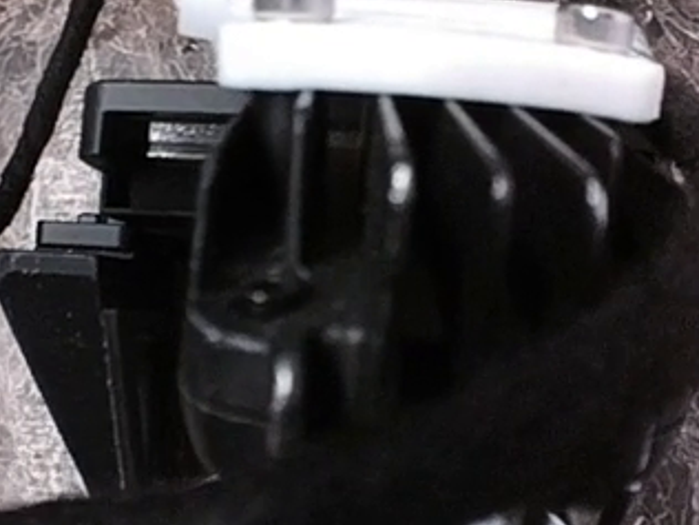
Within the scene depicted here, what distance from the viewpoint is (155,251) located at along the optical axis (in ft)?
0.411

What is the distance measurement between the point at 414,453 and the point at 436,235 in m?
0.022

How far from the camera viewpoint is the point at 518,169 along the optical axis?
5.4 cm

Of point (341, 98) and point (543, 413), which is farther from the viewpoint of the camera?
point (341, 98)

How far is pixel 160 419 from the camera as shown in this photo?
0.124m

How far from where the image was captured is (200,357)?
44 mm

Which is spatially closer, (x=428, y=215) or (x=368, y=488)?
(x=368, y=488)

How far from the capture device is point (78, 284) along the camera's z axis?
0.370 feet

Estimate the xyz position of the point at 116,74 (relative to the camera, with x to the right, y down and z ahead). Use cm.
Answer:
(-6.4, -5.3, 19.9)

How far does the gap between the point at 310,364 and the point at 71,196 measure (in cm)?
16.3

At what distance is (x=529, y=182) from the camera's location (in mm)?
53

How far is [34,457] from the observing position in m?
0.165

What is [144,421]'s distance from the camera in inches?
4.79

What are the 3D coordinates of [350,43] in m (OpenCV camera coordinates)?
(0.000, -0.017, 0.056)

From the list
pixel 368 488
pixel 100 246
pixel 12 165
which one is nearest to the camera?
pixel 368 488

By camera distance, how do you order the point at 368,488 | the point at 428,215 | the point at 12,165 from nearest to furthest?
the point at 368,488, the point at 428,215, the point at 12,165

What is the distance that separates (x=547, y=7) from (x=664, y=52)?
17.3 cm

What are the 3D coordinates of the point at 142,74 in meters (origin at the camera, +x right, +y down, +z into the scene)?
(-0.057, -0.052, 0.200)

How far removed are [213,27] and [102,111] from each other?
0.170 ft

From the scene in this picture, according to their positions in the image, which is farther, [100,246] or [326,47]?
[100,246]

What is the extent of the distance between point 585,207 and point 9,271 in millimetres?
94

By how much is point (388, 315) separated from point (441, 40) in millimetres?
24

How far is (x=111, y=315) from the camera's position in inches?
4.54
